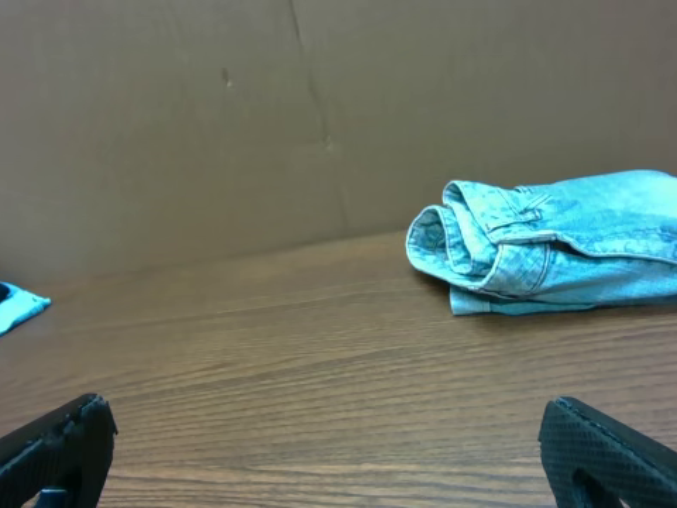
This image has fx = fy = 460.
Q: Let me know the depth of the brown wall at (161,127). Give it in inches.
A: roughly 23.5 inches
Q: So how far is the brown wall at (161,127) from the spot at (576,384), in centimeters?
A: roughly 55.0 centimeters
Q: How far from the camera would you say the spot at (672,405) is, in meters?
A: roughly 0.298 meters
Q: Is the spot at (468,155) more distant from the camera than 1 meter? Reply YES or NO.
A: NO
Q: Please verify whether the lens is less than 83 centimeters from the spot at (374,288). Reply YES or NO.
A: YES
